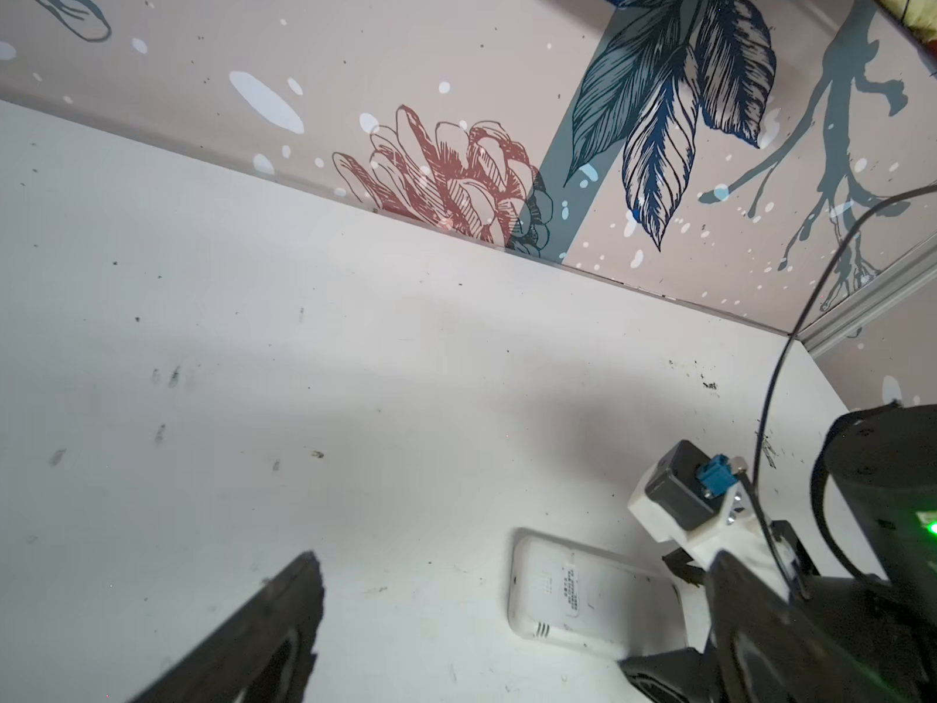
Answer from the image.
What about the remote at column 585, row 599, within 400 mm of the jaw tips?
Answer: Yes.
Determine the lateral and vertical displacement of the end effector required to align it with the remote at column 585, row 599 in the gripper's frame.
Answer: Right 52 mm and down 176 mm.
